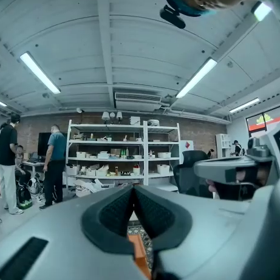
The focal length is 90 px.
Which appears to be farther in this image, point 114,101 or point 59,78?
point 114,101

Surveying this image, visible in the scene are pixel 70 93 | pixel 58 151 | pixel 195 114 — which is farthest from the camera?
pixel 195 114

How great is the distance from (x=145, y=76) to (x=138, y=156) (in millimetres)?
1904

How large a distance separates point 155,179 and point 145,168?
90.9cm

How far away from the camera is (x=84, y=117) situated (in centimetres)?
268.6

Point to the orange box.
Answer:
(140, 261)

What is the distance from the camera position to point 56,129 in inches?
59.33

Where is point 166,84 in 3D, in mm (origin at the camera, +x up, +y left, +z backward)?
(1412, -706, -2131)

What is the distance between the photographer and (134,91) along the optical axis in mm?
2369

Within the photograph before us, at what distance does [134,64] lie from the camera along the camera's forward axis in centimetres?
153.0

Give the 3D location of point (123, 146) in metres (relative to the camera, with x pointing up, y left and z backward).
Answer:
(-0.202, 0.490, -2.717)

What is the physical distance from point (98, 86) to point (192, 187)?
2437 millimetres

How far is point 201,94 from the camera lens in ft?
7.90

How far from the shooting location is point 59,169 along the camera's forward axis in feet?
4.50

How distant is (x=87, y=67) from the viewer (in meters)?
1.41

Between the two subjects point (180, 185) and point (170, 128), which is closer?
point (180, 185)

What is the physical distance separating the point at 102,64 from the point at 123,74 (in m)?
0.50

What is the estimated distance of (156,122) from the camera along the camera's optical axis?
7.839 ft
